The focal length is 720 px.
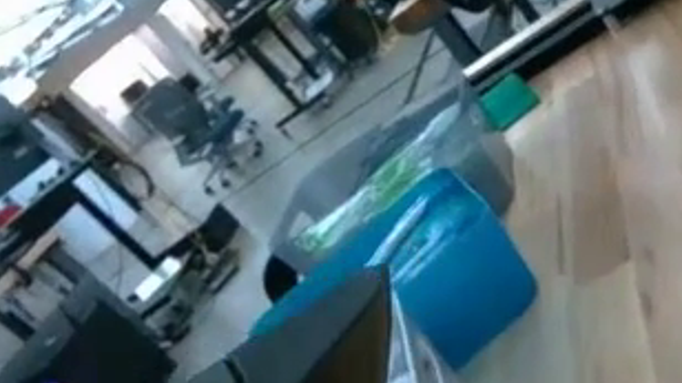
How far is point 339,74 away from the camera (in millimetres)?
5381

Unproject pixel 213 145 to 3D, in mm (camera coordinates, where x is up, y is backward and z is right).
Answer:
(327, -5327, -855)

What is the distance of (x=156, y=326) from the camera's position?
4.126 metres

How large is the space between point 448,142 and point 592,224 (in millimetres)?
154

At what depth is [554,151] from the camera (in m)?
0.575

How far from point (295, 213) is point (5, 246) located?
3.643m

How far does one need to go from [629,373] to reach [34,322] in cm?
393.3

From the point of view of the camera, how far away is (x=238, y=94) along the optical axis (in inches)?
210.85

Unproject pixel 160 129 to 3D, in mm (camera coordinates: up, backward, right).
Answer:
(425, -5267, -1192)

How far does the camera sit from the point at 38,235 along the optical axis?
4090mm

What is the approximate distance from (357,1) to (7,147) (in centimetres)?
242.5

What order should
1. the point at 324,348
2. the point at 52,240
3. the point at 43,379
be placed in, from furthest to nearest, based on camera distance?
1. the point at 52,240
2. the point at 43,379
3. the point at 324,348

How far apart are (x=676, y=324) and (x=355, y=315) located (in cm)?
29.0

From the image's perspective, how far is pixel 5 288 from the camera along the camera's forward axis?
3.746m

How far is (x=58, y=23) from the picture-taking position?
16.577 feet

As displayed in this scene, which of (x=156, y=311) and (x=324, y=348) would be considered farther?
(x=156, y=311)

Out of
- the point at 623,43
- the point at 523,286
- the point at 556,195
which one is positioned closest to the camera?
the point at 523,286

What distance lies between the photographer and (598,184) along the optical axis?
1.591 feet

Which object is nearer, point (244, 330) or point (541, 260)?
point (541, 260)

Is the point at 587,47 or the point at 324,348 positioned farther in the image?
the point at 587,47

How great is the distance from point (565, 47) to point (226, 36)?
4809 mm

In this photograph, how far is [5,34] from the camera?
4952 millimetres

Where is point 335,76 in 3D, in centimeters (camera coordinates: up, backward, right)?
(84.5, -538.8, -1.7)
